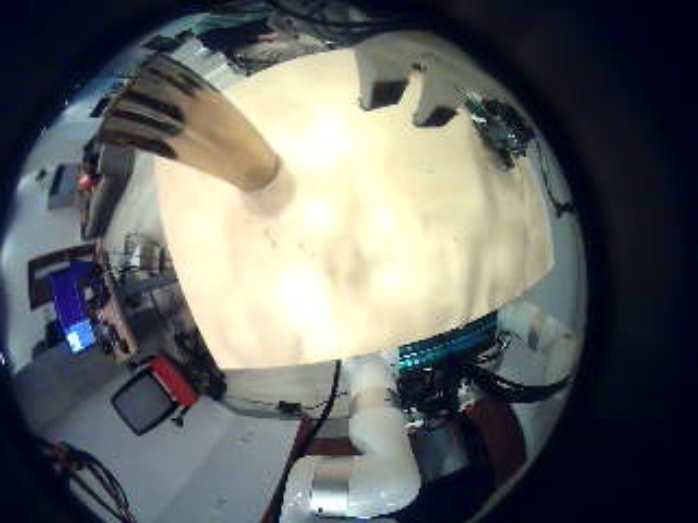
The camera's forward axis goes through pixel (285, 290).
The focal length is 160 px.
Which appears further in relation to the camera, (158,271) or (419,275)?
(158,271)

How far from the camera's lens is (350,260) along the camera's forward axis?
0.276 metres

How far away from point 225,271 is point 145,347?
6.348 feet

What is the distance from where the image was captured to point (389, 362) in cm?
32.9

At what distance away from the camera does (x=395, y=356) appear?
322mm

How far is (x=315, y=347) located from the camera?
1.117 ft

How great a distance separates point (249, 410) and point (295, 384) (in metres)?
0.784

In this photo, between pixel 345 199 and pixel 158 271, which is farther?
pixel 158 271

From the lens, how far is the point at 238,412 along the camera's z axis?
5.350ft

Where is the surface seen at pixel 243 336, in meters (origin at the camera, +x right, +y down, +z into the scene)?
(-0.112, 0.117, 0.390)

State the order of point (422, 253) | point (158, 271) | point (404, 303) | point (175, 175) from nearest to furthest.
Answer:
point (422, 253) → point (404, 303) → point (175, 175) → point (158, 271)

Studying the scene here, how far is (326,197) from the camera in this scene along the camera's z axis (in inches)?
10.25

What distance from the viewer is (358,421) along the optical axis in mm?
193

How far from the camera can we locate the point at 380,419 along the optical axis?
17.3 cm

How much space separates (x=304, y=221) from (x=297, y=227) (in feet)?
0.056

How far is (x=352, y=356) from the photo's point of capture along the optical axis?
321 mm

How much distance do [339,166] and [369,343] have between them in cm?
34.3

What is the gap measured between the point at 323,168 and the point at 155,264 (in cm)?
179.0

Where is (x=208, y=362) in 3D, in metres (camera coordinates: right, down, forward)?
(-0.839, 0.768, 1.521)

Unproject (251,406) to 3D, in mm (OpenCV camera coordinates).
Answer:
(-398, 1285, 1533)

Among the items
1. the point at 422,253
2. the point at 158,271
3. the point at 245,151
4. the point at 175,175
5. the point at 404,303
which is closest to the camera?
the point at 245,151

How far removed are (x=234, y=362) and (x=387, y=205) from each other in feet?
1.692

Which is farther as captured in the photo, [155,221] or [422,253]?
[155,221]
